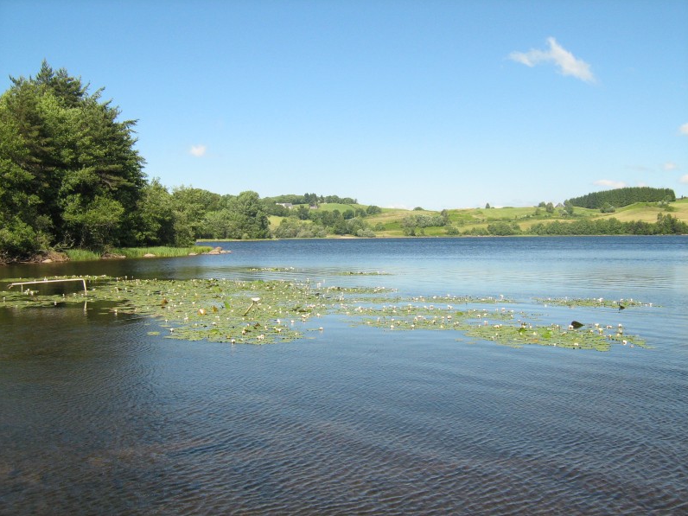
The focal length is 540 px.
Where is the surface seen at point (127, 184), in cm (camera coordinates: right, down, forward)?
(-2808, -952, 6974)

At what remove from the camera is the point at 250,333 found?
19.0 meters

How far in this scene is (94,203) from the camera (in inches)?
2489

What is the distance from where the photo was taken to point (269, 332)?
63.2 feet

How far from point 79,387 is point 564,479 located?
10.5 meters

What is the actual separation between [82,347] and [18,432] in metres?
7.39

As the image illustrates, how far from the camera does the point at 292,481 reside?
320 inches

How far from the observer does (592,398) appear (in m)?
12.2

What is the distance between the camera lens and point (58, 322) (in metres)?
21.2

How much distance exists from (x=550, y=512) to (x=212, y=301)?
22631 millimetres

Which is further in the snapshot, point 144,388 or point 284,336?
point 284,336

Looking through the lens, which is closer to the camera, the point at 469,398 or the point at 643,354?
the point at 469,398

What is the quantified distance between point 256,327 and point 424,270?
107ft

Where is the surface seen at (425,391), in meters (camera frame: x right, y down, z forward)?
(1.90, 3.12, 12.53)

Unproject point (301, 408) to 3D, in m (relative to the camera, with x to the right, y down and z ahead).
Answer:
(-0.90, 3.16, 11.31)

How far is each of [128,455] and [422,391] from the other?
653 cm

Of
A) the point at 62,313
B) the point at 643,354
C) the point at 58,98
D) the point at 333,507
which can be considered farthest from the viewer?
the point at 58,98

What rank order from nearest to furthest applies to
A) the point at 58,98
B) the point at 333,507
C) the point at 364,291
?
1. the point at 333,507
2. the point at 364,291
3. the point at 58,98

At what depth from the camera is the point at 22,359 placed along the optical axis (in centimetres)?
1531

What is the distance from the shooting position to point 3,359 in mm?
15189

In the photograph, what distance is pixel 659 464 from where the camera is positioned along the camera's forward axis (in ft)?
29.0

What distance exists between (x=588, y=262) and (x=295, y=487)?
2367 inches

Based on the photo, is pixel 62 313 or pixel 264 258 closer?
pixel 62 313
